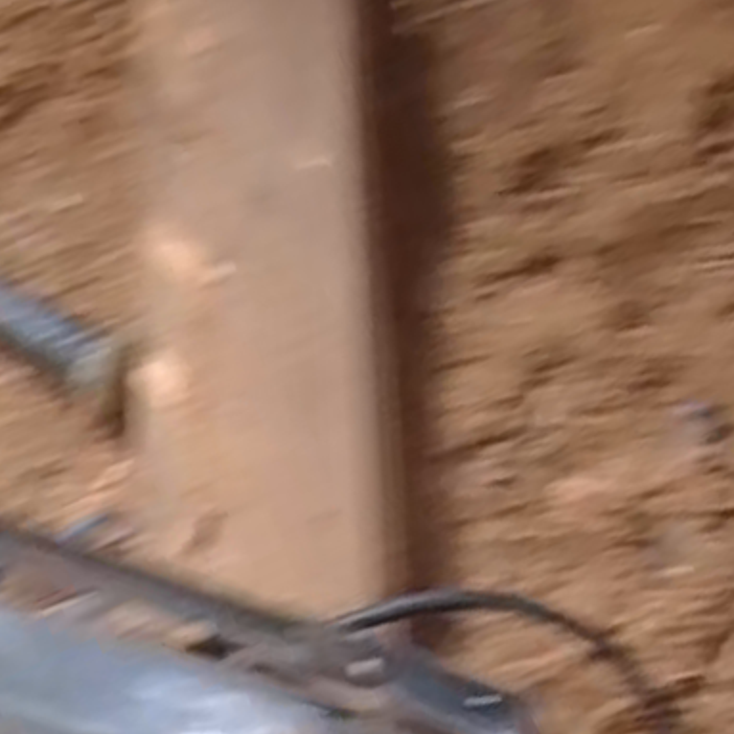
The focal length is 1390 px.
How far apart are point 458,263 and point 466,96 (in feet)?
0.313

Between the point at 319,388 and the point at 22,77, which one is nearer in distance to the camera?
the point at 319,388

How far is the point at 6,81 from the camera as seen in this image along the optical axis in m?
0.739

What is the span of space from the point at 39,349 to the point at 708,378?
32.7cm

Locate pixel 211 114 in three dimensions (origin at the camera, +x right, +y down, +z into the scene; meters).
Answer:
(-0.077, -0.126, 0.687)

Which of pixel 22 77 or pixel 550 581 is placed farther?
pixel 22 77

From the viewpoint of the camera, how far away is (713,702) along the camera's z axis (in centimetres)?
64.6

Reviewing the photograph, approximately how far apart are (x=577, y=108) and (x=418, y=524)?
0.239 metres

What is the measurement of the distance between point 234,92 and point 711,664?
0.356m

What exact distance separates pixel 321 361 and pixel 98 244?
14.5cm

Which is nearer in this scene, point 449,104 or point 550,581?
point 550,581

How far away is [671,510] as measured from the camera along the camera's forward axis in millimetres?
656

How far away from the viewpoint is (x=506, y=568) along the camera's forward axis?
667 millimetres

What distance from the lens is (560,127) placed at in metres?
0.731

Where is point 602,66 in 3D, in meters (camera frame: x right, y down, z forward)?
(0.129, -0.164, 0.749)

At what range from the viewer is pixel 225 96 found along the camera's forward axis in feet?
2.256

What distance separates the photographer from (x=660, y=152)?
0.718 m

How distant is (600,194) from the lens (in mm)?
725

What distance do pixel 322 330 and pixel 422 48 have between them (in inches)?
7.51

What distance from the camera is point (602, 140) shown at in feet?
2.392

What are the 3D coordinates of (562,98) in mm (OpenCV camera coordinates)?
(104, -143, 733)
